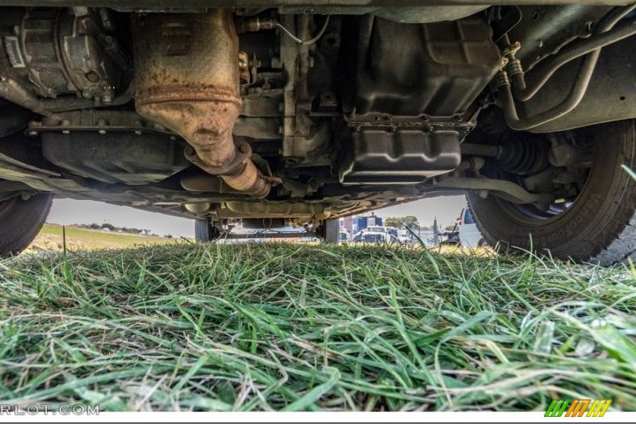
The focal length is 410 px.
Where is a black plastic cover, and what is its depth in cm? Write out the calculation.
Location: (417, 67)
Edge pixels: (345, 74), (499, 60)
Size in the image = √((499 − 345)² + (74 − 60)²) = 155 px
True size ≈ 30.8 cm
Depth = focal length × true size / size in the image = 410 × 30.8 / 155 = 81.5 cm
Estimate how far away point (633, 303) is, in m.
0.618
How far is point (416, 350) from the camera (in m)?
0.499
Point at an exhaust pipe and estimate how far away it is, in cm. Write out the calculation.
Location: (196, 91)
Edge pixels: (162, 15), (249, 194)
Size in the image = √((249 − 162)² + (194 − 15)²) = 199 px
True size ≈ 36.0 cm
Depth = focal length × true size / size in the image = 410 × 36.0 / 199 = 74.2 cm
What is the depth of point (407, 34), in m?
0.807
